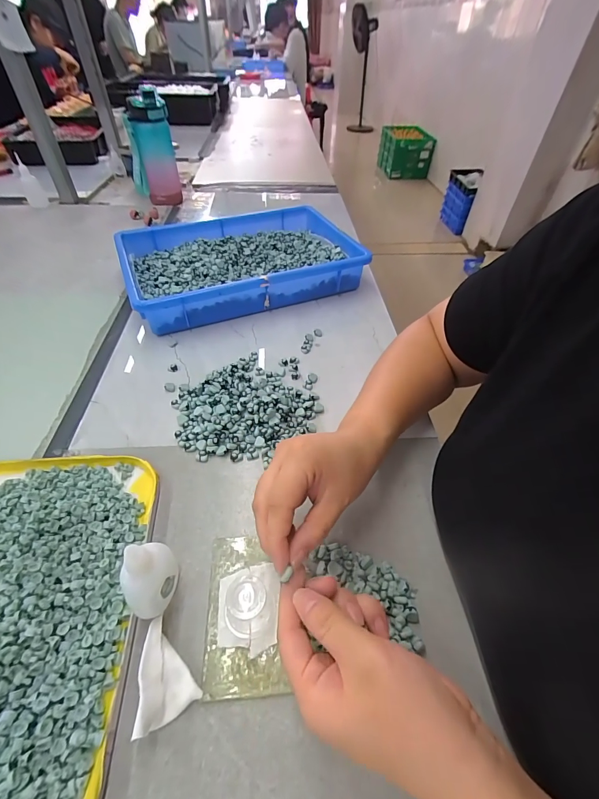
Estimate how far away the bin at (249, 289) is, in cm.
58.1
